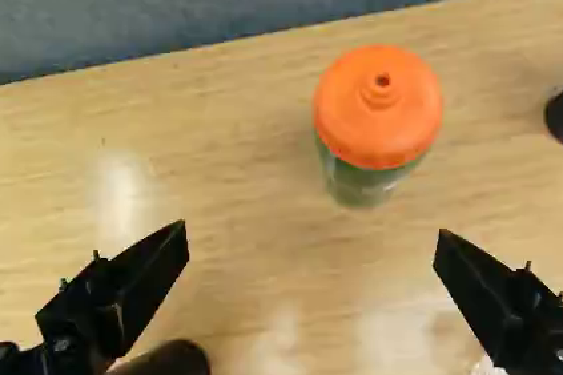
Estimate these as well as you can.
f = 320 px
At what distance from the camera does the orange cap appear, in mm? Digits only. 162
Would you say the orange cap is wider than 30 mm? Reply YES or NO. YES
